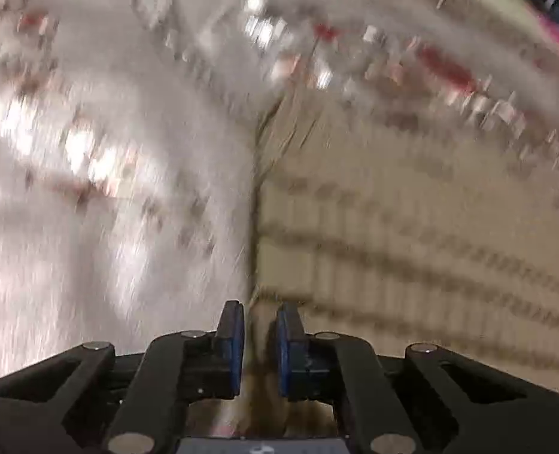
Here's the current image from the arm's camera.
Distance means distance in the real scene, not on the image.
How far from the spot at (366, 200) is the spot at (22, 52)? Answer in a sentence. The real-world distance between the spot at (22, 52) and the spot at (366, 200) is approximately 0.196 m.
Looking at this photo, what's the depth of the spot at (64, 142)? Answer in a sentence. Along the camera's viewing axis, the spot at (64, 142) is 0.184 m out.
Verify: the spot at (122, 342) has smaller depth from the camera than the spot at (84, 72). Yes.
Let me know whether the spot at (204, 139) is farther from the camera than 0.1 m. Yes.
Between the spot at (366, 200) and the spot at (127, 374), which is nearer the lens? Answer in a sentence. Between the spot at (366, 200) and the spot at (127, 374), the nearer to the camera turns out to be the spot at (127, 374).
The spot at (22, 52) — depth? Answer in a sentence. The z-distance from the camera to the spot at (22, 52) is 0.194 m.
